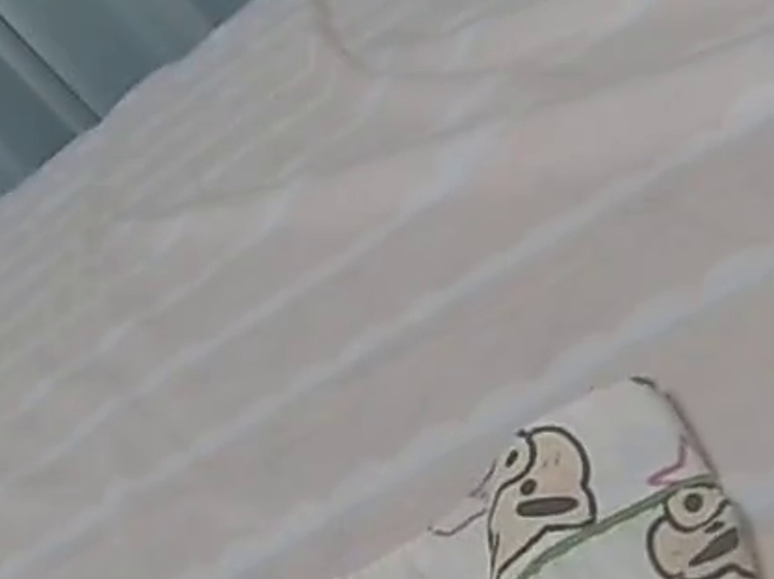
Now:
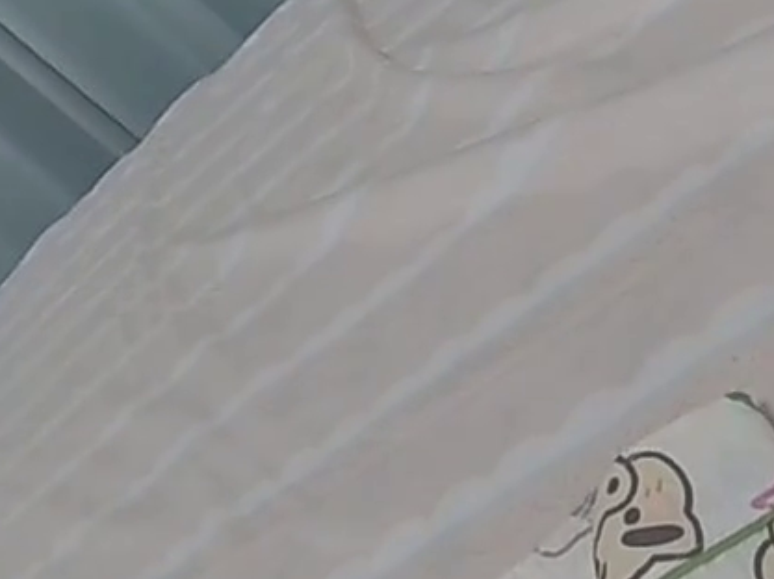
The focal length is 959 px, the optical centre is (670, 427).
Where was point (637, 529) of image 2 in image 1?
[532, 500]
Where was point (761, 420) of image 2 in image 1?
[664, 404]
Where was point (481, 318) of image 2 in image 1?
[405, 306]
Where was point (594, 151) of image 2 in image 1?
[534, 153]
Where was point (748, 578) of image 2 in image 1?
[640, 549]
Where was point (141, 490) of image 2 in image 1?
[55, 458]
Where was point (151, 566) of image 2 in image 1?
[54, 532]
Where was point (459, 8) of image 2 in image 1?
[423, 11]
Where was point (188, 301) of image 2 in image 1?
[124, 276]
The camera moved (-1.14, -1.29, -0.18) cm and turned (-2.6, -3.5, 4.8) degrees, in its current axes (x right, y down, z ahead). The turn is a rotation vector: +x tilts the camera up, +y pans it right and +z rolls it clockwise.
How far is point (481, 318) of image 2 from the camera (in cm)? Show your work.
In image 1: (405, 306)
Lens distortion: small
Corrected for the turn = (405, 306) rotated by (2.6, 3.5, -4.8) degrees = (455, 284)
Shift in y = 284 - 318 = -34 px
Pixels from centre = 284 - 427 = -143 px
Depth = (focal length * move down - pixels from centre * move ahead) / shift = (959 * (-1.29) - (-143) * (-0.18)) / (-34) = (-1237.11 - 25.74) / (-34) = -1262.85 / (-34) = 37.1 cm
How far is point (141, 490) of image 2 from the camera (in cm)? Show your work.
In image 1: (55, 458)
Lens distortion: too large to triangulate
Estimated depth: about 47.6 cm
